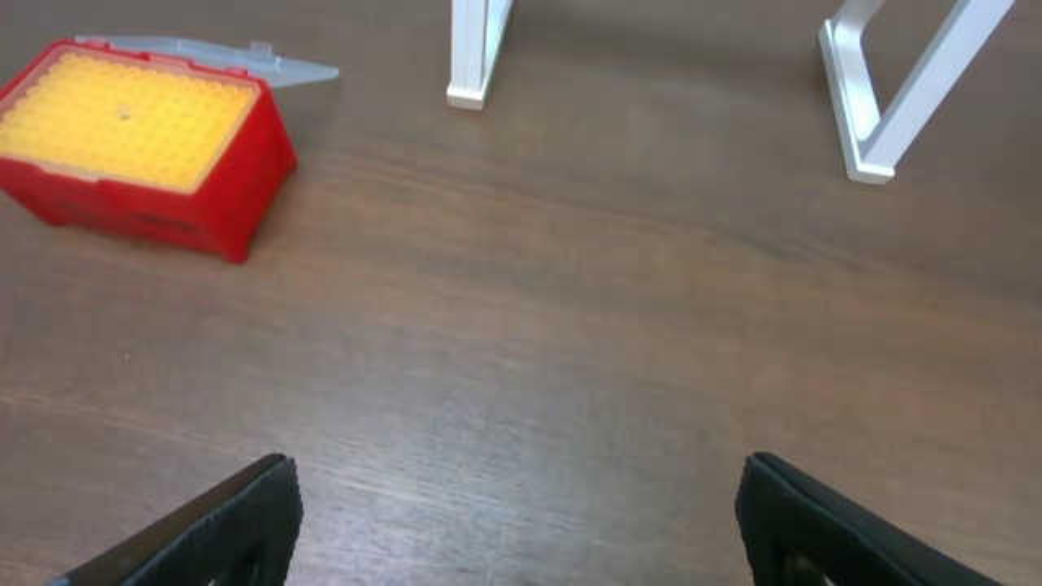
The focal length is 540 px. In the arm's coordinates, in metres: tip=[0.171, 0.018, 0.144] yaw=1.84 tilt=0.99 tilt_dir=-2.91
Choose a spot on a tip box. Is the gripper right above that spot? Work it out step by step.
Tip box: at (140, 147)
Where the gripper would land: (494, 534)
Gap right in the picture ~ -0.185 m
Gap up in the picture ~ 0.162 m
Picture right, in the arm's axes = (cos(yaw), sin(yaw)) = (cos(1.84), sin(1.84)) = (-0.266, 0.964)
Picture up, in the arm's axes = (-sin(yaw), cos(yaw)) = (-0.964, -0.266)
Move = gap right * picture right + gap up * picture up = -0.185 * (-0.266, 0.964) + 0.162 * (-0.964, -0.266) = (-0.107, -0.221) m
Goal = tip + move = (0.171, 0.018) + (-0.107, -0.221) = (0.064, -0.203) m
Distance to move = sqrt((-0.107)**2 + (-0.221)**2) = 0.246 m
Lined up (within 0.02 m)? 0.246 >= 0.02, so no
